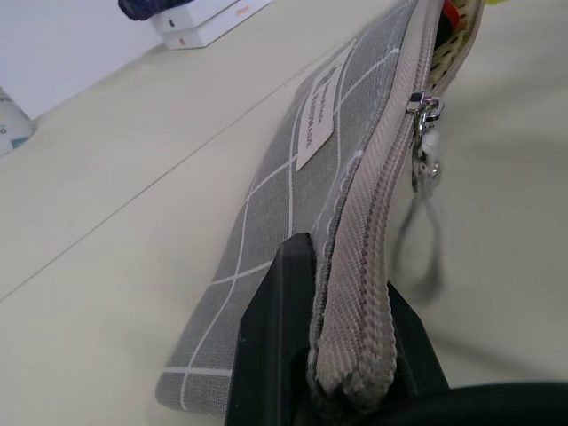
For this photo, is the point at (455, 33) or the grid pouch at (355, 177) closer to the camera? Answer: The grid pouch at (355, 177) is in front.
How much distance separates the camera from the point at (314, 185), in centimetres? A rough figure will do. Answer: I'd estimate 12 centimetres.
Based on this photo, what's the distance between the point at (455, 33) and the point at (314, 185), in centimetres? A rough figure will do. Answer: Looks like 7 centimetres.
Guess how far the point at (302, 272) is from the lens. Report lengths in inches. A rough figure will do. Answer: It's roughly 3 inches from the lens.
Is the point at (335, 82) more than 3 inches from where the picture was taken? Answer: yes
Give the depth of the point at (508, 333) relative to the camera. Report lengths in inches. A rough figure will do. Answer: Somewhere near 4 inches.
